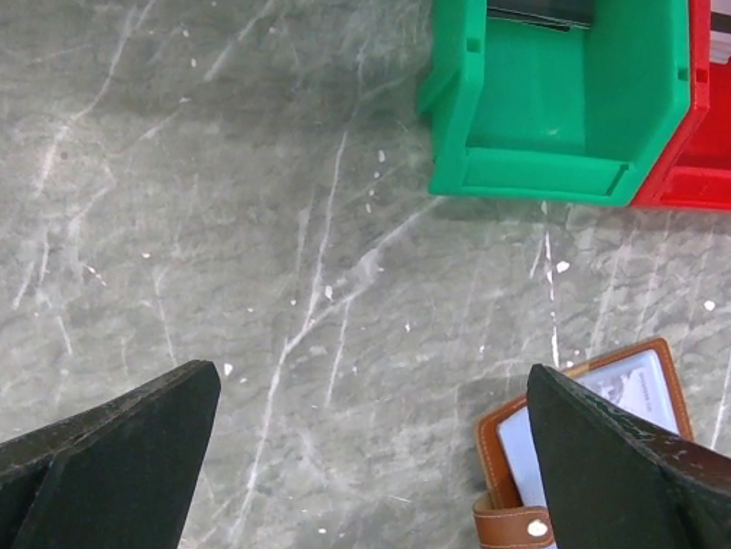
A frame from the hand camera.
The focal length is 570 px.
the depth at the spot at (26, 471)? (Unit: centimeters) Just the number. 7.8
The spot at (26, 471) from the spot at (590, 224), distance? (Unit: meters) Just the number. 0.335
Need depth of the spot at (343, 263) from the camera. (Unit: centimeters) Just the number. 31.7
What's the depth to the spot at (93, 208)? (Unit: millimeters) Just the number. 294
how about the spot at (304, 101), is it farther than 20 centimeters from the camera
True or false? True.
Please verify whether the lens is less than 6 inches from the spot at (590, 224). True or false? False.
